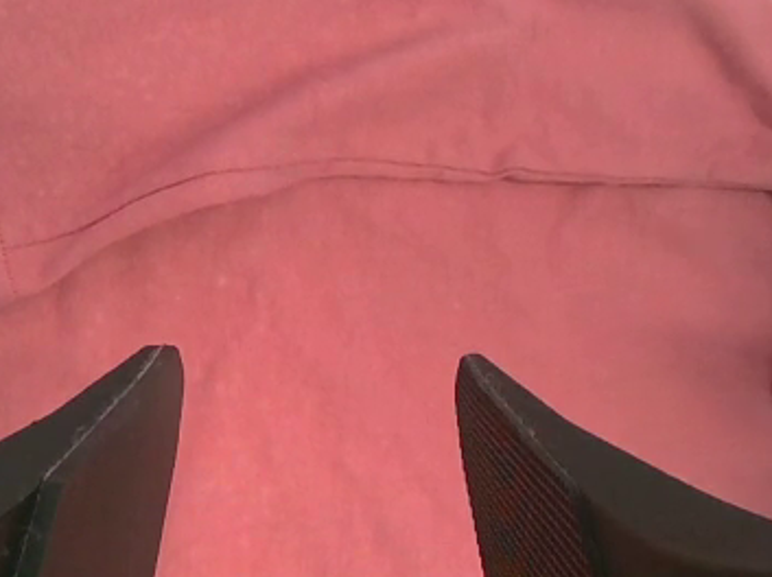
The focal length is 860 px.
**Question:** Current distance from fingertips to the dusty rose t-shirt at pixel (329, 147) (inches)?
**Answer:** 5.1

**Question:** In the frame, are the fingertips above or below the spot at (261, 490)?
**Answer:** above

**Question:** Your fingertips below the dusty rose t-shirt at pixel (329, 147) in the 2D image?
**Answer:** yes

